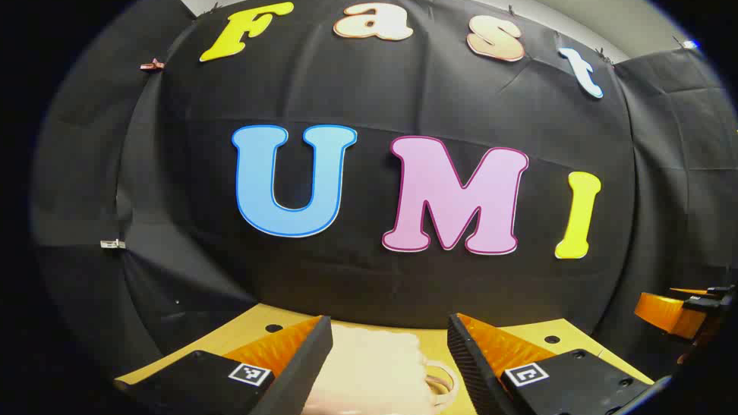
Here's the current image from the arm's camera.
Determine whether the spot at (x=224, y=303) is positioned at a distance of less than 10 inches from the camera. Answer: No.
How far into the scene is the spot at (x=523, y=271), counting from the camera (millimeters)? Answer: 567 millimeters.
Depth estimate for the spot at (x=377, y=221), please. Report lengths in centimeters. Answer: 58.7 centimeters.
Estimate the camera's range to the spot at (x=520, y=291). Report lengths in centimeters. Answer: 57.4 centimeters.
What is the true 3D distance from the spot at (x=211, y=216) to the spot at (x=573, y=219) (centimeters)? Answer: 107.9 centimeters.
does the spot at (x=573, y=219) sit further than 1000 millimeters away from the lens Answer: No.
